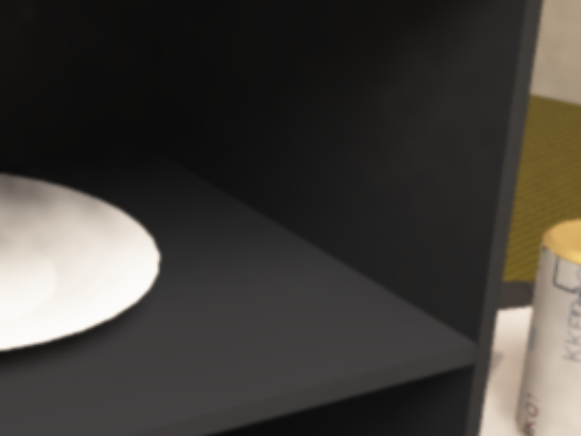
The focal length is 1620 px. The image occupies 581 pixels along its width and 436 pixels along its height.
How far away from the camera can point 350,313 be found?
2.148ft

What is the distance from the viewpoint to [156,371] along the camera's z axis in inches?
23.37

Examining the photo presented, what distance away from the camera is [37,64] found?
0.774m

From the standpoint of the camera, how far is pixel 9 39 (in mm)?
760
